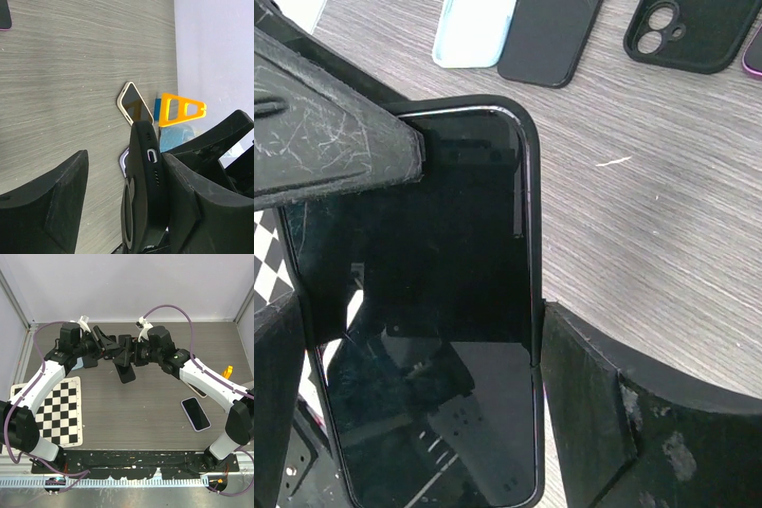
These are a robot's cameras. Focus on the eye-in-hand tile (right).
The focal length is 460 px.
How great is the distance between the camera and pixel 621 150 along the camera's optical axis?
0.36m

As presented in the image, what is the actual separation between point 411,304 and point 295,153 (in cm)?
5.5

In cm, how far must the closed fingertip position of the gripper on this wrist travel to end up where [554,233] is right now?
23.9

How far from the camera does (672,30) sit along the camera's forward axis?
0.35 metres

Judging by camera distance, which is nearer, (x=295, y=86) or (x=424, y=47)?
(x=295, y=86)

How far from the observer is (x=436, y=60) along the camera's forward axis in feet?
1.46

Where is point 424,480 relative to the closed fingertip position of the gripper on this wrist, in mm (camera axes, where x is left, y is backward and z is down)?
(3, -15, 64)

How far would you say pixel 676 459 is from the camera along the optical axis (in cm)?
6.8

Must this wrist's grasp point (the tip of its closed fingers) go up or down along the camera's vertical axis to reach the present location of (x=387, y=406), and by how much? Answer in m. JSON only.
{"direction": "down", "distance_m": 0.034}

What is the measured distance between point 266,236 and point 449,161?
0.51 metres

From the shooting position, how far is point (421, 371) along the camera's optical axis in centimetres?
14.5

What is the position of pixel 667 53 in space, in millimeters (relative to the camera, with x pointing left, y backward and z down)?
(-111, -347, -143)

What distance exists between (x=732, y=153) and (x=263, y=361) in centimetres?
31.8

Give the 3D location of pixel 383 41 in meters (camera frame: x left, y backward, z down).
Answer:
(0.136, -0.483, -0.232)

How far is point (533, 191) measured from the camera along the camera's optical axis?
0.13 meters

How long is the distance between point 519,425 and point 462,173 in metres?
0.09

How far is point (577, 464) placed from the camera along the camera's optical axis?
4.36 inches

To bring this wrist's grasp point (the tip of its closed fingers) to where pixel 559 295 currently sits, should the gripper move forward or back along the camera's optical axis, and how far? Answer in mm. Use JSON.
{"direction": "forward", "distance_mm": 221}

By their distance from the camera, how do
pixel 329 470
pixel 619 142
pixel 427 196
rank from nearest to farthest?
pixel 427 196 < pixel 619 142 < pixel 329 470

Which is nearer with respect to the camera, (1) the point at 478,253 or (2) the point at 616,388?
(2) the point at 616,388

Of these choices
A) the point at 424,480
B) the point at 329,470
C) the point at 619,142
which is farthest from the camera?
the point at 329,470

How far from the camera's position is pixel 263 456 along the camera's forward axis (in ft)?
0.32

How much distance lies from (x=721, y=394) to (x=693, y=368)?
10.31 inches

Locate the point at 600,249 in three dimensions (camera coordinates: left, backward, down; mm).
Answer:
(-67, -357, -4)

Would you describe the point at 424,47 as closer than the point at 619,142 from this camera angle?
No

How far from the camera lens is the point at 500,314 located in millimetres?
139

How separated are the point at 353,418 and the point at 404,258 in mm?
63
